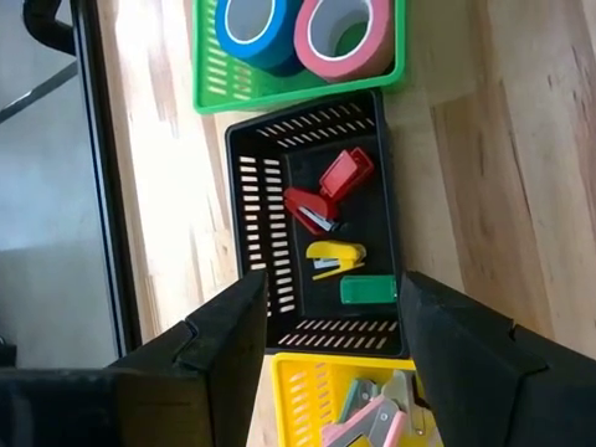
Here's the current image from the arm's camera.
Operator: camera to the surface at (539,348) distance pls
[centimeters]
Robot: 6.4 cm
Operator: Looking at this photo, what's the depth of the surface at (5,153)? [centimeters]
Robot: 218.6 cm
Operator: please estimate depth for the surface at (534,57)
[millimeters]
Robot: 225 mm
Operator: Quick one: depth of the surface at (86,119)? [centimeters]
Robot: 42.5 cm
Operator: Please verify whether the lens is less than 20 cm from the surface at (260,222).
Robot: no
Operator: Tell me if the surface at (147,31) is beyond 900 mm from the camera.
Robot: no
